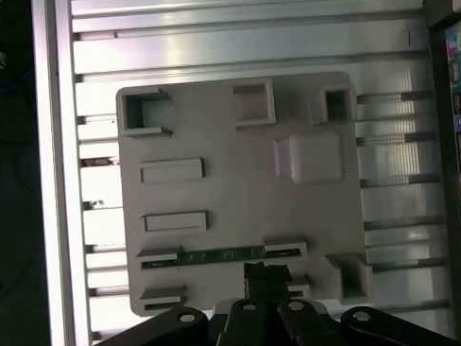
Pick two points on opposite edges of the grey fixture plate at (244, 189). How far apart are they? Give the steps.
Physical size ≈ 21.7 cm
Opposite edges: (123, 202), (359, 185)
Apparent size = √((359 − 123)² + (202 − 185)²) = 237 px
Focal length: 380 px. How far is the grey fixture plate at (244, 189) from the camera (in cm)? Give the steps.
Depth = focal length × physical size ÷ apparent size = 380 × 21.7 ÷ 237 = 34.8 cm
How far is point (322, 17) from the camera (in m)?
0.358
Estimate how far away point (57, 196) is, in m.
0.347
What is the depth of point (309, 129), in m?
0.346
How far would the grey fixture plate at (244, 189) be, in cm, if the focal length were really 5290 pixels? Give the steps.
Depth = focal length × physical size ÷ apparent size = 5290 × 21.7 ÷ 237 = 484.4 cm
